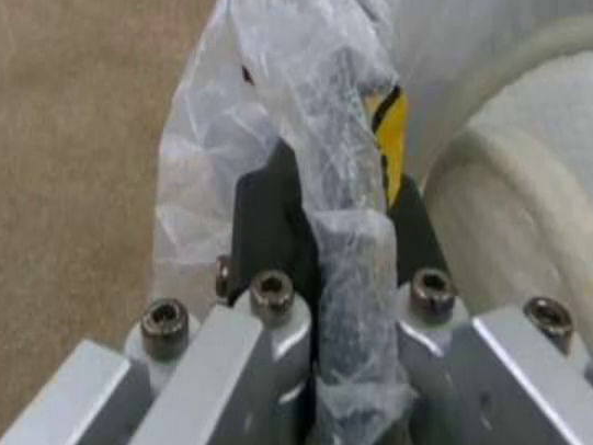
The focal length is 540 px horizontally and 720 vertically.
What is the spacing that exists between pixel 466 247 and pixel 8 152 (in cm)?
44.5

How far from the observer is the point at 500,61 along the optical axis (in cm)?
15.9

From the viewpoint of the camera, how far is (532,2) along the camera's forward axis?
15.3 centimetres

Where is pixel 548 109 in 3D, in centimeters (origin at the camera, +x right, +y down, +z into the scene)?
(7.4, -2.5, 16.1)

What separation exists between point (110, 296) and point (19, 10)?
28.5 cm

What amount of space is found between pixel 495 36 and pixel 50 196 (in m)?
0.41

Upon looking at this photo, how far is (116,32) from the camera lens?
567 mm

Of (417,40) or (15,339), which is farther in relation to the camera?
(15,339)

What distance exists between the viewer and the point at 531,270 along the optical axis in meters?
0.15

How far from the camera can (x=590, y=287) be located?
0.460 ft

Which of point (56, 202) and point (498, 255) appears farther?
point (56, 202)

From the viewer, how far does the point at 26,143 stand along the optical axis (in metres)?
0.48

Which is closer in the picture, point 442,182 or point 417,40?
point 417,40

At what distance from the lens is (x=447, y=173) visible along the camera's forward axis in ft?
0.54

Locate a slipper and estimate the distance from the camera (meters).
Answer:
(555, 207), 0.144 meters

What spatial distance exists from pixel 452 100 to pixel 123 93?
441 mm

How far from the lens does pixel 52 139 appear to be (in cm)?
48.9

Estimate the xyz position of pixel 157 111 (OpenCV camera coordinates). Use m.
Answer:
(-0.142, -0.085, 0.532)
